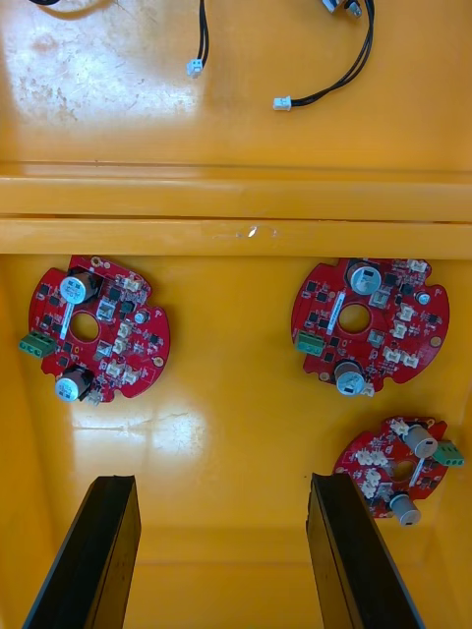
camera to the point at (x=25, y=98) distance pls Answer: About 20.1 centimetres
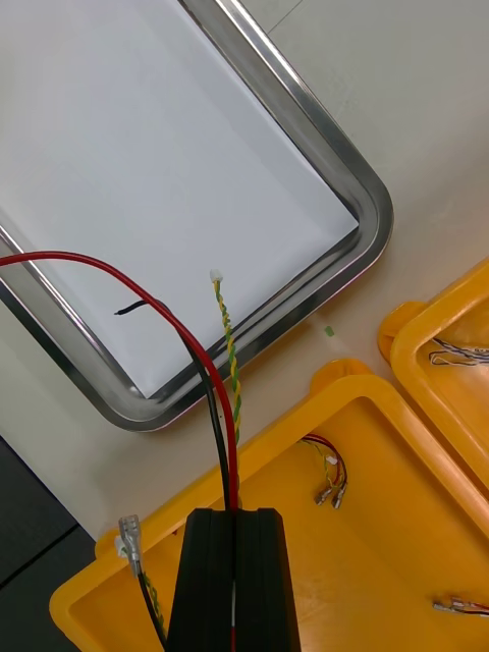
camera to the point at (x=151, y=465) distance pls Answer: About 34.4 centimetres
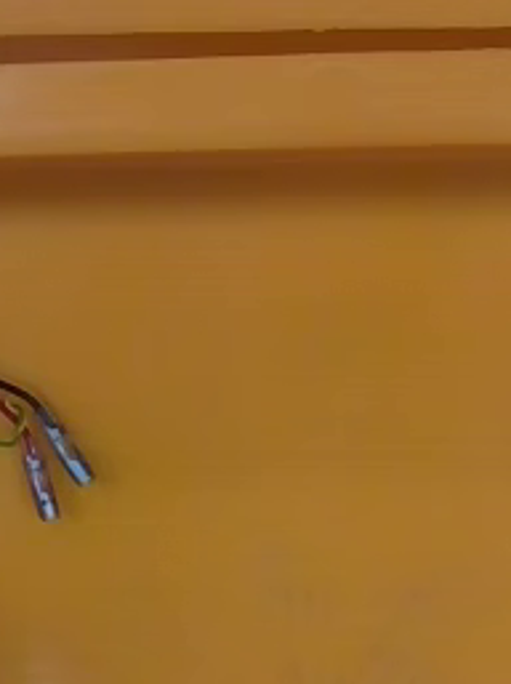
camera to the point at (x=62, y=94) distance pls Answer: About 19.2 centimetres
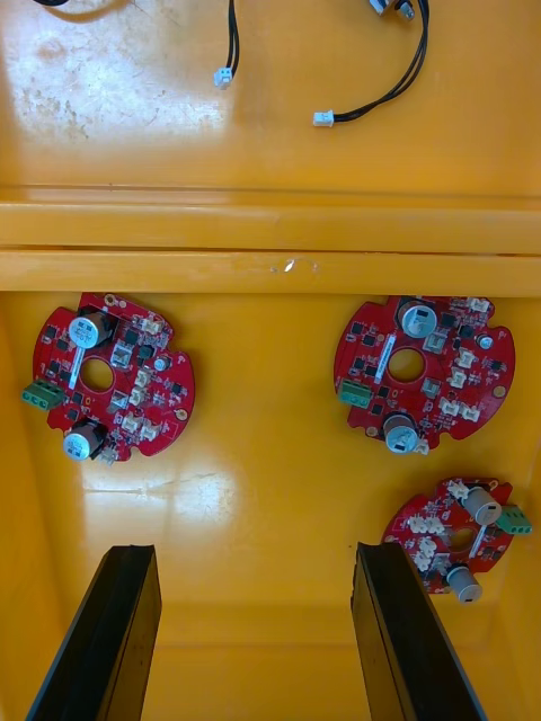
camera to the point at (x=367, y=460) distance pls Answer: About 26.1 centimetres
